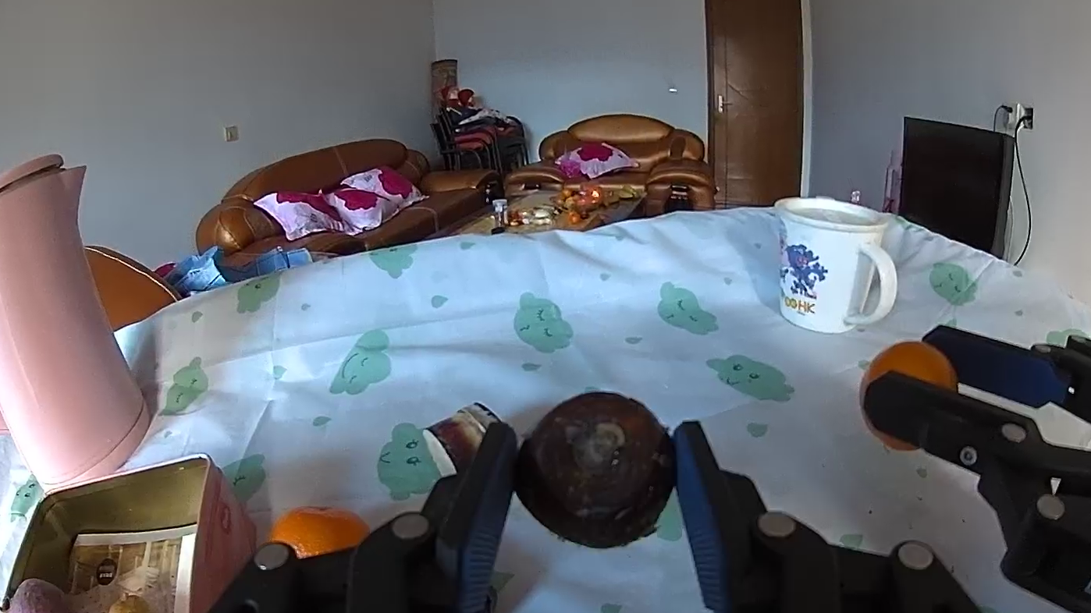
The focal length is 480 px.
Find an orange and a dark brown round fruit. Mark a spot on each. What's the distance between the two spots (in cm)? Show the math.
Orange: at (917, 359), depth: about 12.4 cm
Dark brown round fruit: at (596, 472), depth: about 10.7 cm
Difference across the image: about 10.3 cm
Depth difference = 12.4 - 10.7 = 1.7 cm
Total distance = sqrt(difference across the image^2 + depth difference^2) = sqrt(10.3^2 + 1.7^2) = 10.4 cm
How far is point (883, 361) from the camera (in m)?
0.130
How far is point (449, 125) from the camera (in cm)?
383.2
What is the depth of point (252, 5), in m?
1.917
